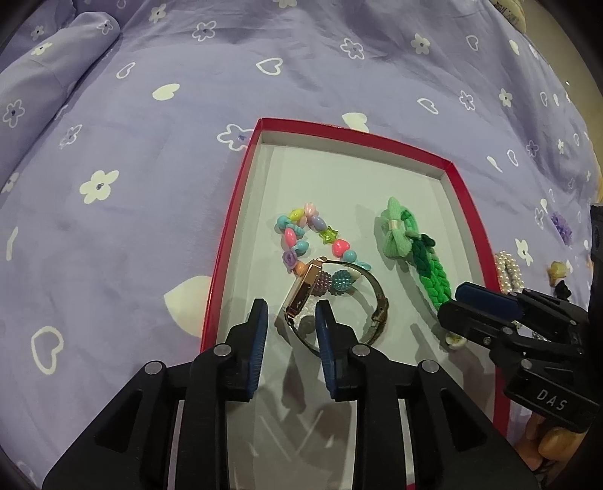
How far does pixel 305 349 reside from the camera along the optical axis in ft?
0.411

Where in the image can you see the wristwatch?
(332,302)

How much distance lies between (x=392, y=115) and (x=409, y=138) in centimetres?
4.1

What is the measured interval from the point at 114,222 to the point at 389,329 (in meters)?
0.214

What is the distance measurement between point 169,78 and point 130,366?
0.333 meters

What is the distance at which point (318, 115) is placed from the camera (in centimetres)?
23.3

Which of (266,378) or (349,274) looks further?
(349,274)

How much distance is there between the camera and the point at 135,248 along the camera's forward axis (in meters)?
0.137

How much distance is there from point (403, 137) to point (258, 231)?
0.220 metres

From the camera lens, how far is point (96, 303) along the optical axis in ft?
0.373

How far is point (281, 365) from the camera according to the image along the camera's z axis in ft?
0.393

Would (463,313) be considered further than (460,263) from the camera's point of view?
No

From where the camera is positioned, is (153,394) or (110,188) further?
(110,188)

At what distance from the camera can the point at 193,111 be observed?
0.668 ft

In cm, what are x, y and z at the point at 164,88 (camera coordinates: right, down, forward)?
(-16.3, -20.7, 21.4)

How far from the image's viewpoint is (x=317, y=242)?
160mm

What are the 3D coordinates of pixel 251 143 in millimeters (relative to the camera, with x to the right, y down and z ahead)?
(-31, -83, 171)

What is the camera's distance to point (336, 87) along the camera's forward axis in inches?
9.79

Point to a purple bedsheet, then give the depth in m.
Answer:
[150, 158], 0.172 m
